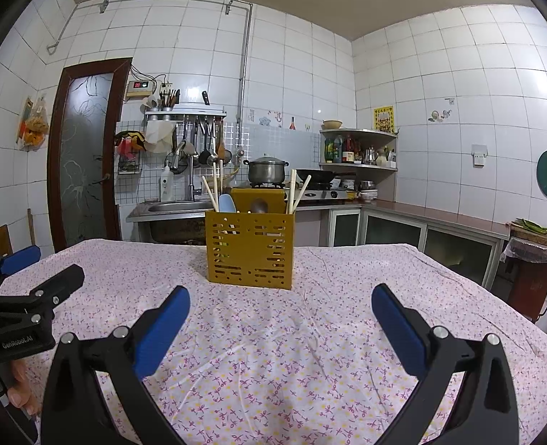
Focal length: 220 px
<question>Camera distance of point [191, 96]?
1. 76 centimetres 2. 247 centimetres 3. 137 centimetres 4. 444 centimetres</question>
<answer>3</answer>
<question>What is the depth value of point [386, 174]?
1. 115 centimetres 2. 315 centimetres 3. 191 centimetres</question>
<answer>3</answer>
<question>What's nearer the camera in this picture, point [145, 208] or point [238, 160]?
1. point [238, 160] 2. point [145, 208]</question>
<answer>2</answer>
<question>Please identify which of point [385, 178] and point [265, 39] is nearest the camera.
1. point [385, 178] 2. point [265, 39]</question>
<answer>2</answer>
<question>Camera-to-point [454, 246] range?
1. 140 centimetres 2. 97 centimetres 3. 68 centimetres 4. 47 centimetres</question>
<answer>2</answer>
